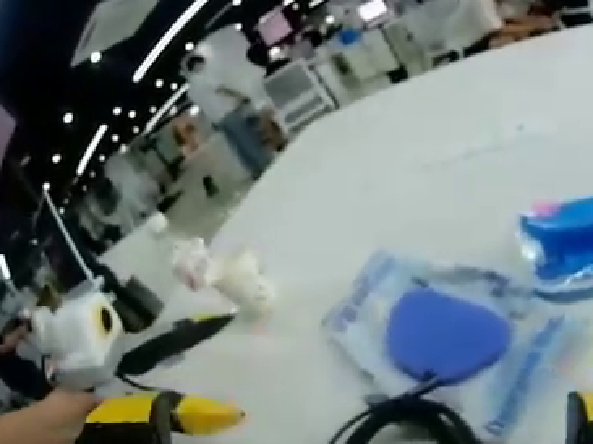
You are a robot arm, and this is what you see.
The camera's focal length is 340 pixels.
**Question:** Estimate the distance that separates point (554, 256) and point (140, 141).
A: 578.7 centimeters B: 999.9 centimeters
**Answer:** A

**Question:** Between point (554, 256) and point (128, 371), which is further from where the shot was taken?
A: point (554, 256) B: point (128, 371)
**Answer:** B

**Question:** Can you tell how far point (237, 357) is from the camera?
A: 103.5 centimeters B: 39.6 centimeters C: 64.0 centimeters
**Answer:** B

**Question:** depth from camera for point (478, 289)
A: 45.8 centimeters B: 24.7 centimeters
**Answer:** B

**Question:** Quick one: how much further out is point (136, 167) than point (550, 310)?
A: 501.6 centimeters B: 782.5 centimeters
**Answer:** A

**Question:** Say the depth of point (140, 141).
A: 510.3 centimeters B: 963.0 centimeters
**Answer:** A

